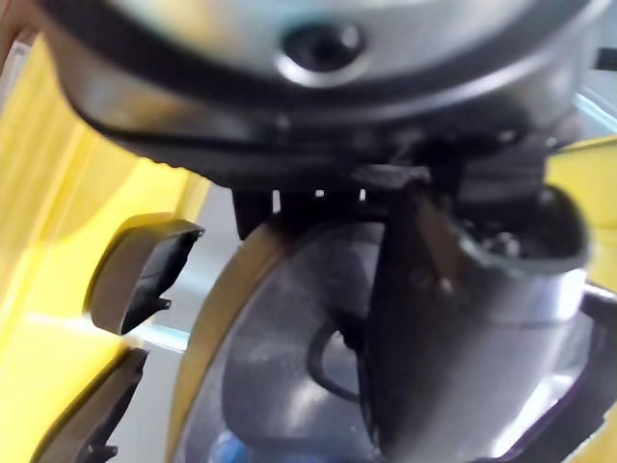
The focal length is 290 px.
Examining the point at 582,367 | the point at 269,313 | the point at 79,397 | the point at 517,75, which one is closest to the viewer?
the point at 517,75

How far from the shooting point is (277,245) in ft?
0.278

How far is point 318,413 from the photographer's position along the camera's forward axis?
0.322ft

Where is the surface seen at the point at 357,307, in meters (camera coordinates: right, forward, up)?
(0.011, 0.091, -0.019)

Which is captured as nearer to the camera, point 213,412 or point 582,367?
point 213,412

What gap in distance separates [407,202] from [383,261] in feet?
0.052

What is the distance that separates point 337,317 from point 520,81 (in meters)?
0.072

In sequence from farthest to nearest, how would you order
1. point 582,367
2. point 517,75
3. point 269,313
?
point 582,367 > point 269,313 > point 517,75

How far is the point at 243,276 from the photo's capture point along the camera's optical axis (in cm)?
8.6

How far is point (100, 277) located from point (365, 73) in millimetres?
339

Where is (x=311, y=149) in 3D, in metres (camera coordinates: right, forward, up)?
(-0.002, 0.053, 0.018)

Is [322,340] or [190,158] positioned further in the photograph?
[322,340]

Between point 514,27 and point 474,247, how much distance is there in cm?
3.1

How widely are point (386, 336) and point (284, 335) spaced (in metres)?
0.036

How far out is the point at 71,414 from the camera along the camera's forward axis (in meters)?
0.367

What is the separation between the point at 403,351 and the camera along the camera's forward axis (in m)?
0.060

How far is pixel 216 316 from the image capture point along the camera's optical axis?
0.086 meters

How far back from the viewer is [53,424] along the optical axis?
342mm

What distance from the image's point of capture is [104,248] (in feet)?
0.956

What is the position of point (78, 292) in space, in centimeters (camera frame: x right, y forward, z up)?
(-23.5, 27.9, -4.4)

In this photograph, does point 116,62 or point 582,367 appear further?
point 582,367

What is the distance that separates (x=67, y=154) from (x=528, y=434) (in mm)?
335

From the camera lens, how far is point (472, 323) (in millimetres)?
47
